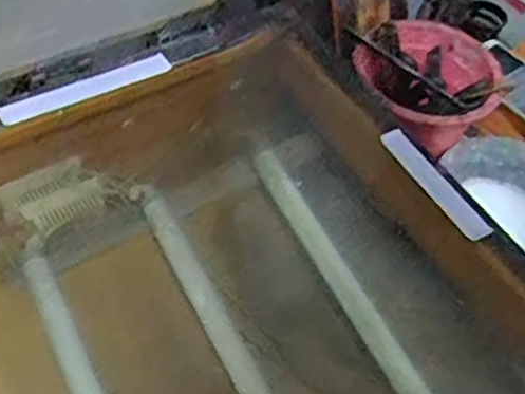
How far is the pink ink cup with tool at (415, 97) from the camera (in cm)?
74.1
